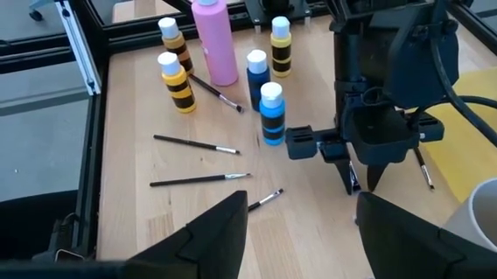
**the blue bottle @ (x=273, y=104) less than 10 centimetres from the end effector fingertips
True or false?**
false

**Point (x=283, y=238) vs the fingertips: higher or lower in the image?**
lower

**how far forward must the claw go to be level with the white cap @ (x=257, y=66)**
about 31.7 centimetres

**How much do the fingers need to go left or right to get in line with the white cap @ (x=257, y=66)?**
left by 4.1 centimetres

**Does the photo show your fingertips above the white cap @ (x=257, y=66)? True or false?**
false

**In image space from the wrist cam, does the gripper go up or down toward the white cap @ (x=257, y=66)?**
up

